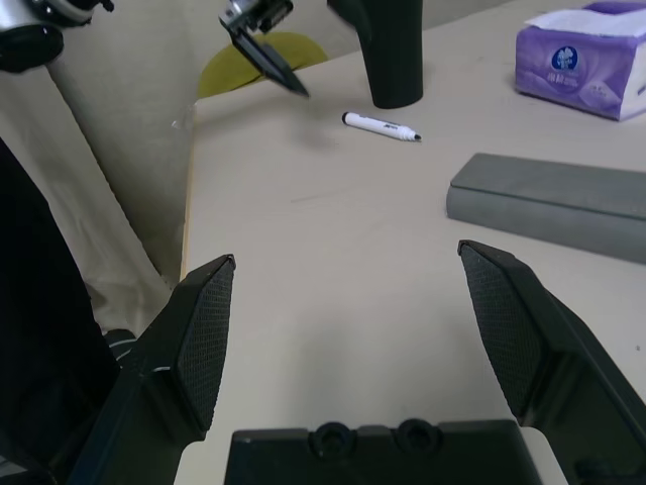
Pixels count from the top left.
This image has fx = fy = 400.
Prompt: Distance of the spot at (x=241, y=23) from the lens (inches)?
Response: Somewhere near 12.9 in.

Prompt: Distance to the spot at (x=517, y=130) exceeds distance to the spot at (x=390, y=319) by how much (inches)?
Response: Looks like 5.4 in.

Prompt: What's the camera-distance offset of the spot at (x=200, y=39) beyond the spot at (x=389, y=312) (inches)?
Response: 27.1 in farther.

Prompt: How far is the spot at (x=389, y=312) located from the spot at (x=390, y=319) (inches)?
Response: It's about 0.2 in.

Prompt: Checking: how far is the spot at (x=372, y=225) from my camera right now (inches)?
Response: Its depth is about 12.2 in.

Prompt: Could you check if the spot at (x=612, y=163) is closer to the camera than 6.2 in? Reply YES or NO.
Response: NO

